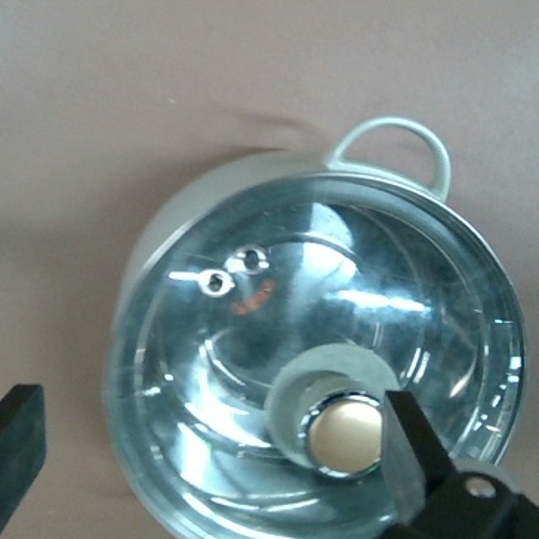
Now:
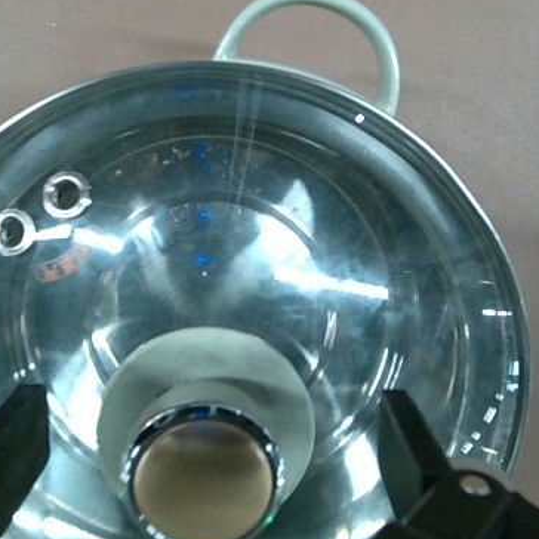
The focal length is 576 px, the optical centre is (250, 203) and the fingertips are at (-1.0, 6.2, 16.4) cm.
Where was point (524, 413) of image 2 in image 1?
[523, 398]
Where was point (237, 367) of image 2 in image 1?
[357, 367]
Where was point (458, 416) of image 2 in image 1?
[475, 398]
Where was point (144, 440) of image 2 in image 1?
[312, 413]
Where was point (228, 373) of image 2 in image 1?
[352, 371]
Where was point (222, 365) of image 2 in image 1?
[348, 365]
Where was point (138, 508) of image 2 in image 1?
[311, 454]
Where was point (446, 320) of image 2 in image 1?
[466, 328]
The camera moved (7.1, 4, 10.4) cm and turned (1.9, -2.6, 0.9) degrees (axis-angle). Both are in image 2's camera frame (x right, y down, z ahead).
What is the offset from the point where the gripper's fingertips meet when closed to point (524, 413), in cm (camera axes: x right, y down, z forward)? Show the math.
In image 1: (523, 398)
Lens distortion: small
Without the rotation = (523, 398) rotated by (-1.9, 2.6, -0.9) degrees = (563, 420)
Parallax in x = 563 - 524 = 39 px
Pixels from centre = 563 - 250 = 313 px
Depth = (focal length × move right - pixels from centre × move ahead) / parallax = (576 × 7.1 - 313 × 10.4) / 39 = (4089.6 - 3255.2) / 39 = 834.4 / 39 = 21.4 cm
Right of the camera ≈ 10.3 cm
Down from the camera ≈ 7.9 cm
From the fingertips = (right, down, depth) - fingertips = (10.3, 7.9, 21.4) - (-1.0, 6.2, 16.4) = (11.3, 1.7, 5.0) cm
Would closing now pinch that exact spot? no
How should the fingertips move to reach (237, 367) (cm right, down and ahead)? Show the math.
In image 1: (357, 367)
Lens distortion: small
Without the rotation = (357, 367) rotated by (-1.9, 2.6, -0.9) degrees = (388, 388)
Parallax in x = 388 - 237 = 151 px
Pixels from centre = 388 - 250 = 138 px
Depth = (focal length × move right - pixels from centre × move ahead) / parallax = (576 × 7.1 - 138 × 10.4) / 151 = (4089.6 - 1435.2) / 151 = 2654.4 / 151 = 17.6 cm
Right of the camera = (x - centre x) × depth / focal length = (237 - 250) × 17.6 / 576 = -0.4 cm
Down from the camera = (y - centre y) × depth / focal length = (367 - 203) × 17.6 / 576 = 5.0 cm
From the fingertips = (right, down, depth) - fingertips = (-0.4, 5.0, 17.6) - (-1.0, 6.2, 16.4) = (0.6, -1.2, 1.2) cm
Would closing now pinch that exact spot? maybe
